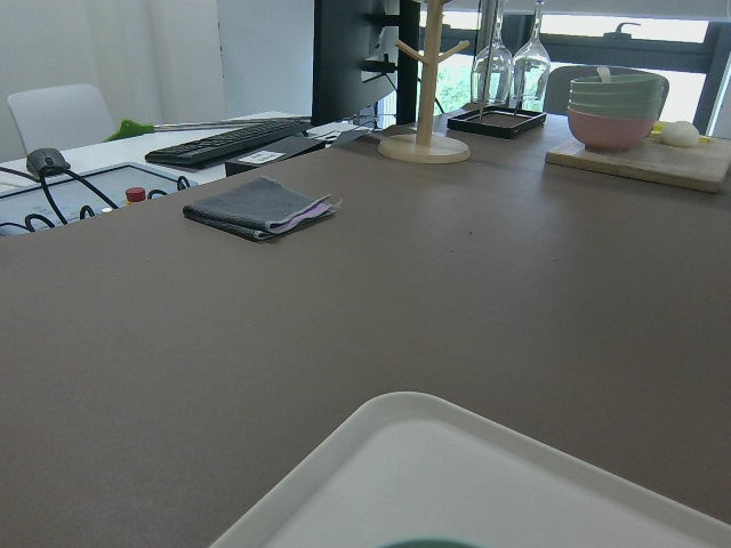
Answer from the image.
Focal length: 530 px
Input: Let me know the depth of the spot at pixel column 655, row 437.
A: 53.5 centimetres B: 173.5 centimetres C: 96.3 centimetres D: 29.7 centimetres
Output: D
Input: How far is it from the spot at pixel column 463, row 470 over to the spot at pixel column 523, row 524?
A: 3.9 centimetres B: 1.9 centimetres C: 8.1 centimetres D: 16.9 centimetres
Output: A
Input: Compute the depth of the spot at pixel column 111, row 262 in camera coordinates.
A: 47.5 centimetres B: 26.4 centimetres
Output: A
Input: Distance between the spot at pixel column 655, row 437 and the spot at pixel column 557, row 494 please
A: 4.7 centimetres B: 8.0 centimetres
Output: B
